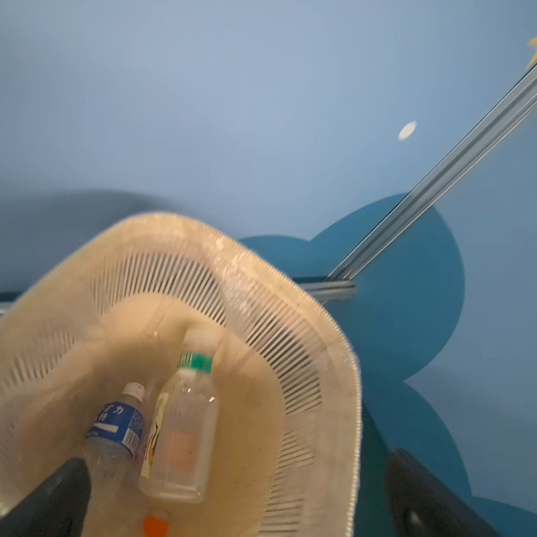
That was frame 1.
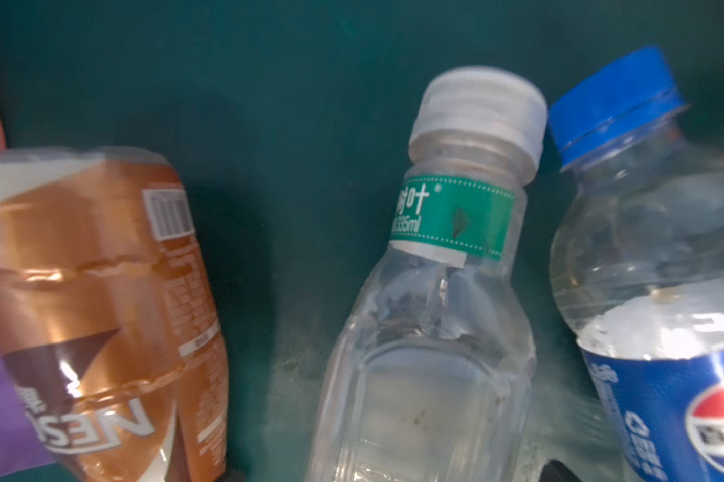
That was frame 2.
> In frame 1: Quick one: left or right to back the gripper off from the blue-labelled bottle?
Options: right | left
right
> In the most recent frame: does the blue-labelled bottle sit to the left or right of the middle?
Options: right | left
right
